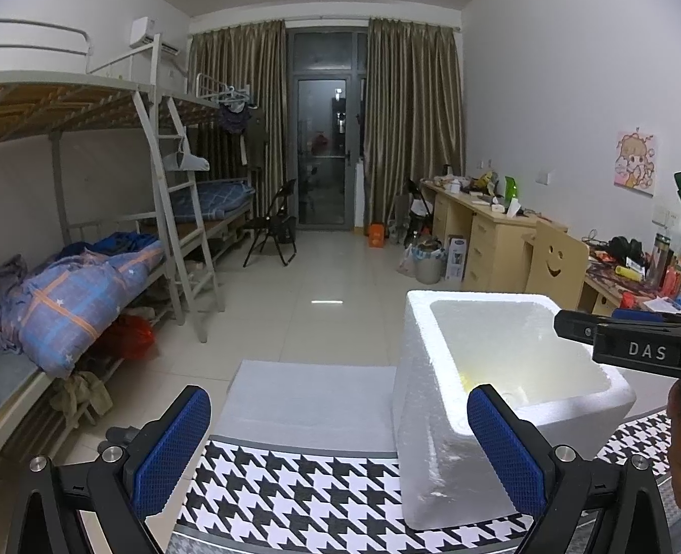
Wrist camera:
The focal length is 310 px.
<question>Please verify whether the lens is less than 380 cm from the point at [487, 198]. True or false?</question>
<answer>True</answer>
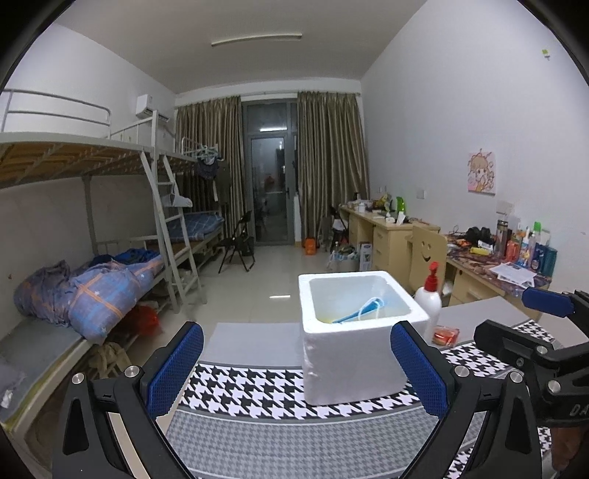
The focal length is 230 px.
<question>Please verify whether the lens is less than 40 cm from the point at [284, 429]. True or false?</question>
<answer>True</answer>
